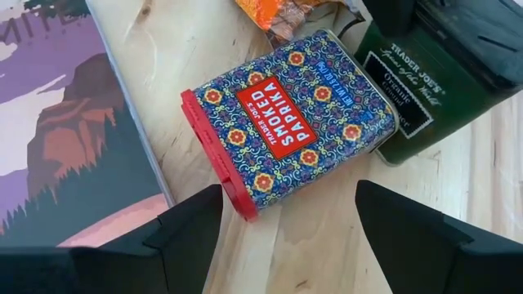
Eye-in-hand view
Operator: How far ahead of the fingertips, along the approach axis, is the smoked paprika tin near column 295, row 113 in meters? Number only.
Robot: 0.019
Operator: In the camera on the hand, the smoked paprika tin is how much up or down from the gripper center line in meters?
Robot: up: 0.030
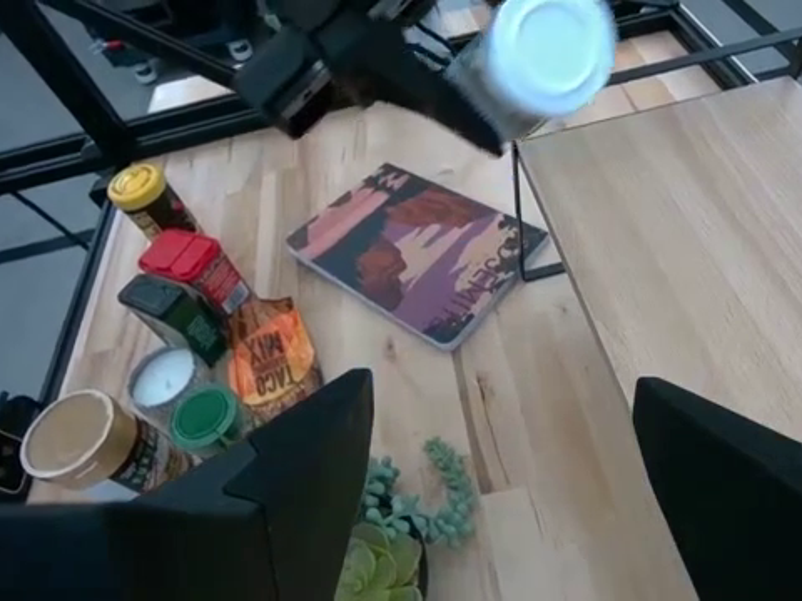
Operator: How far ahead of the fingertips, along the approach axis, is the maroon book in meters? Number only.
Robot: 0.419
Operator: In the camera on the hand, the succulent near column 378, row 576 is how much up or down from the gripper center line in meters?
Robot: down: 0.179
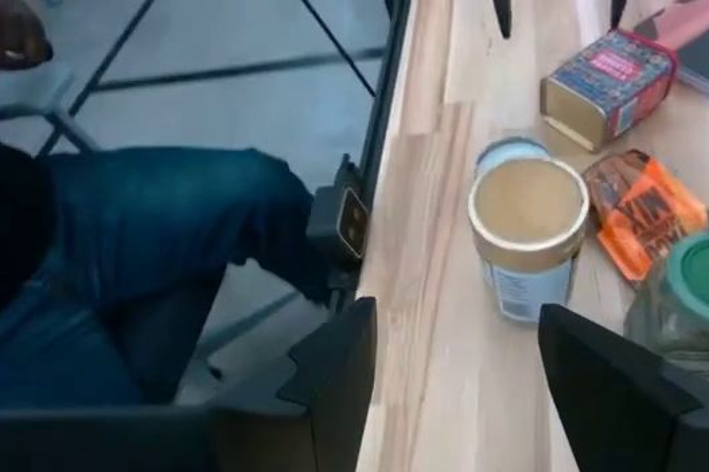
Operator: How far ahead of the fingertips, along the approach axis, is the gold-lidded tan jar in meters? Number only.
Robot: 0.111
